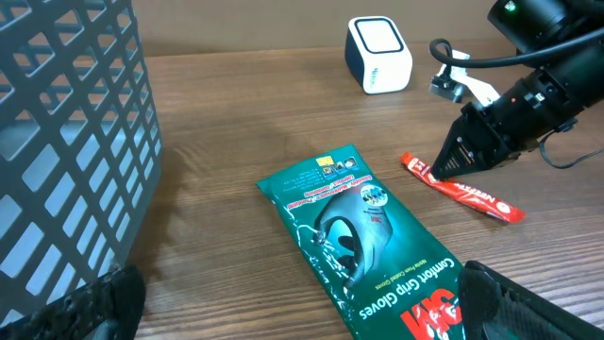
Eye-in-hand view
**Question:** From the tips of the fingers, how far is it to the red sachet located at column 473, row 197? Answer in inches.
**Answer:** 13.1 inches

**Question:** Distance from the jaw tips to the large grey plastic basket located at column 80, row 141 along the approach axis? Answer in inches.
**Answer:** 4.4 inches

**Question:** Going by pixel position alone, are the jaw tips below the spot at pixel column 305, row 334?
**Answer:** no

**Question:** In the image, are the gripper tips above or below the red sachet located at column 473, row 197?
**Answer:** below

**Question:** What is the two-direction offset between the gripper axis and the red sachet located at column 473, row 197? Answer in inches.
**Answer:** right: 7.9 inches; down: 4.5 inches

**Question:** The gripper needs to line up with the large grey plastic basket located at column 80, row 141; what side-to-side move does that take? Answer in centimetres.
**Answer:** left: 14.1 centimetres

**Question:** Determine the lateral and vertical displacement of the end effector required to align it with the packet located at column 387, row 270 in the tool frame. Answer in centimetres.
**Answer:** right: 7.9 centimetres; down: 13.8 centimetres

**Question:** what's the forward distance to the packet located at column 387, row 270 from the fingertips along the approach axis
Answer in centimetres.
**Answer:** 14.5 centimetres

